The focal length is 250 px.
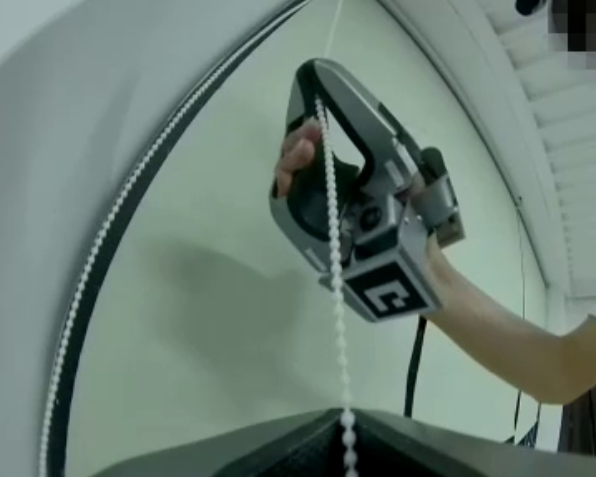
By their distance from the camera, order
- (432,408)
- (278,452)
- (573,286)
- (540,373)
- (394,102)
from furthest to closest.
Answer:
1. (573,286)
2. (394,102)
3. (432,408)
4. (540,373)
5. (278,452)

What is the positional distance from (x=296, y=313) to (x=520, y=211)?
200.1 centimetres

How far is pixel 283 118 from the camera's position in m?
0.399

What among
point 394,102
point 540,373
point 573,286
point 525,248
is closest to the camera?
point 540,373

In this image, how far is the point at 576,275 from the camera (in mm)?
2026

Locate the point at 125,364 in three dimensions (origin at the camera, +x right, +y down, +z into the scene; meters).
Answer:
(-0.173, 0.112, 0.207)

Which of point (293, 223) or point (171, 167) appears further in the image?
point (171, 167)

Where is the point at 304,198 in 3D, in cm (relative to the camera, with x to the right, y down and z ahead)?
(0.4, -2.8, 17.7)

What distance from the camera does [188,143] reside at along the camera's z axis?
1.013 feet

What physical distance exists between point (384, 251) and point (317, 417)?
0.098m

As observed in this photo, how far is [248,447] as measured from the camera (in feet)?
0.200

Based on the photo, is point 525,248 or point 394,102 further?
point 525,248

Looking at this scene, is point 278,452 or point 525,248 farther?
point 525,248

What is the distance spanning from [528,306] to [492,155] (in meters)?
1.060

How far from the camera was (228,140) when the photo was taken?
338mm

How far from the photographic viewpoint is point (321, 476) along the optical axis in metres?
0.067

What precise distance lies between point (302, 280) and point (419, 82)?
92.1 cm

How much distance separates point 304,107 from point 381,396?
414mm

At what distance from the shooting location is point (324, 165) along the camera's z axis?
7.10 inches

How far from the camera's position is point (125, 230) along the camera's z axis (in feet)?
0.807

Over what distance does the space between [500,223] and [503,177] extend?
0.467 metres

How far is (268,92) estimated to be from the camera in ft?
1.309

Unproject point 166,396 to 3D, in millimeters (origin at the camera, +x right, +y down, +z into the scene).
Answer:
(-140, 150, 214)
